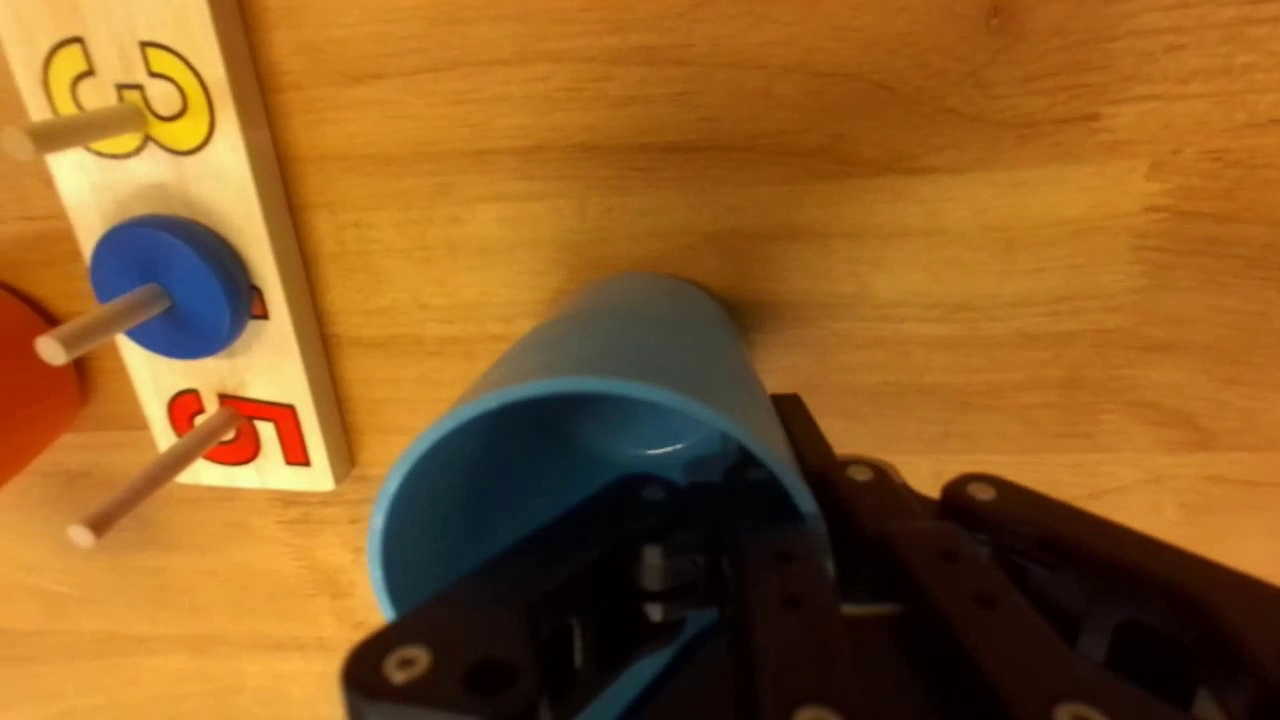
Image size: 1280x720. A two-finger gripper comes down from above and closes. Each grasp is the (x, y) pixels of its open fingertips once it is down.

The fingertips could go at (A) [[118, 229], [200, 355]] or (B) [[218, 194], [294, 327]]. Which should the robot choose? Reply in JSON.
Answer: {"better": "A", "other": "misses"}

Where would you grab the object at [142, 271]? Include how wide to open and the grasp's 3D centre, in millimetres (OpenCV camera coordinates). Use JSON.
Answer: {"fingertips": [[124, 207], [192, 378]], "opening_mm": 46, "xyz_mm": [-121, -17, 184]}

